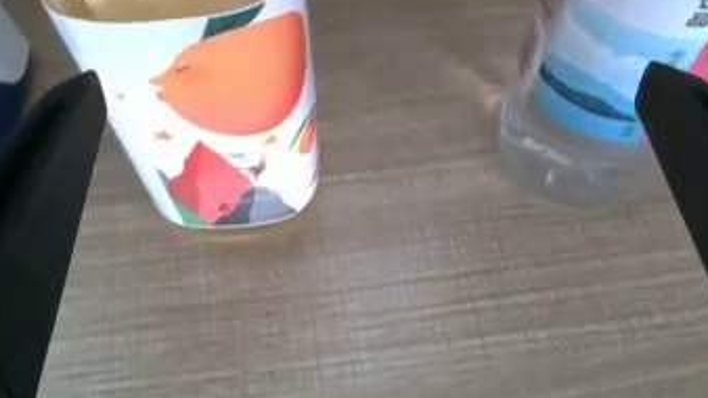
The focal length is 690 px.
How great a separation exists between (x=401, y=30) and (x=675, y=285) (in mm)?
146

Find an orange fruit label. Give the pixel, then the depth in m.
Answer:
(179, 24), 0.148 m

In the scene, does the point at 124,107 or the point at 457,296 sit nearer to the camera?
the point at 124,107

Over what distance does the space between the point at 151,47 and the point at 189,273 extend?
0.114m

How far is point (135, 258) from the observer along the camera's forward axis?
0.247m

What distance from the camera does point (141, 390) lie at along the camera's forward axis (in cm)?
22.8

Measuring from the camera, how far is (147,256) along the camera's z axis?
24.7 cm

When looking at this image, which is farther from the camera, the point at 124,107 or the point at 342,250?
the point at 342,250

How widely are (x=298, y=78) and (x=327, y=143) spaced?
3.34 inches

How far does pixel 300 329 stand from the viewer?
9.49 inches

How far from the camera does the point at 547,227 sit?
0.859 ft

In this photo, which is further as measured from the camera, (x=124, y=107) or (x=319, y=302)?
(x=319, y=302)

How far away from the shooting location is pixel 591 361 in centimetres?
24.1

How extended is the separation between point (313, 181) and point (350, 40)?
0.078 metres

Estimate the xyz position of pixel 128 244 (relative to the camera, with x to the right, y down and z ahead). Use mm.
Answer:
(-83, 16, 249)

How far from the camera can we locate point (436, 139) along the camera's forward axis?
0.904ft

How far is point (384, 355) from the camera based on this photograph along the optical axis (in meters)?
0.239

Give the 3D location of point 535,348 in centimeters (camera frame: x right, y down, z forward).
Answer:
(6.1, 5.0, 24.3)
